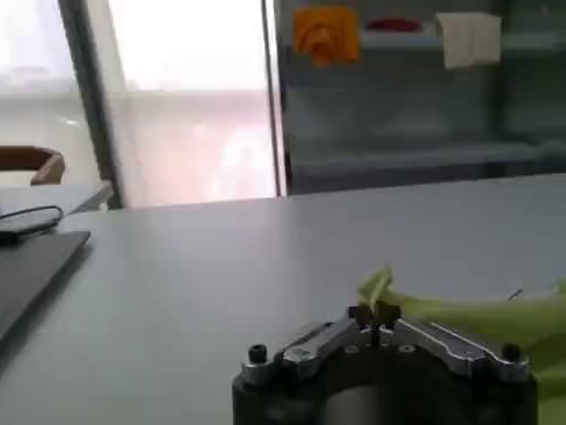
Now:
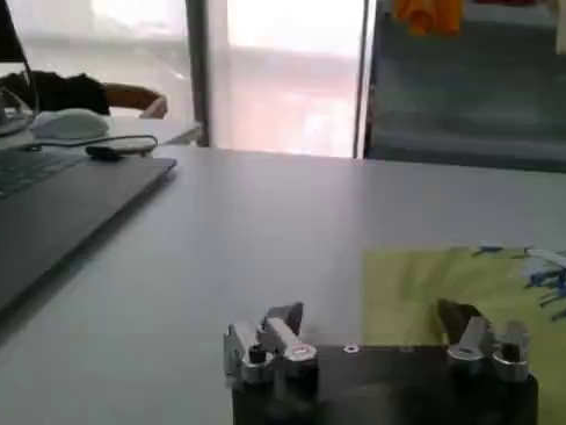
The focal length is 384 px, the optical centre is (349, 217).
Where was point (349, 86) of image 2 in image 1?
[262, 117]
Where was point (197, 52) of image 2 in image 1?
[92, 100]
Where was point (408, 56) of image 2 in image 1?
[314, 83]
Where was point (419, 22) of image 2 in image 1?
[320, 54]
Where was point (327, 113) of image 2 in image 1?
[244, 146]
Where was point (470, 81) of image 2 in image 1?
[375, 101]
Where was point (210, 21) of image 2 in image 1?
[101, 66]
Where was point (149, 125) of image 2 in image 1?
[47, 194]
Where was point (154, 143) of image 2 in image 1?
[59, 214]
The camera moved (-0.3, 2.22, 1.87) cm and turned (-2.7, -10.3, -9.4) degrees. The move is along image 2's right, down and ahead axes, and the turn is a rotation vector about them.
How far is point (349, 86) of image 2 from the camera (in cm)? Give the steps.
Match in image 1: (262, 117)
Lens distortion: small
With the camera's turn undone = (262, 117) rotated by (2.7, 10.3, 9.4) degrees = (350, 92)
Disparity in y = 92 - 86 = 6 px, too small to triangulate
Depth ≈ 163.0 cm
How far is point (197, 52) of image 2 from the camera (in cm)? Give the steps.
Match in image 1: (92, 100)
Lens distortion: small
With the camera's turn undone = (92, 100) rotated by (2.7, 10.3, 9.4) degrees = (200, 59)
Disparity in y = 59 - 52 = 7 px, too small to triangulate
Depth ≈ 160.9 cm
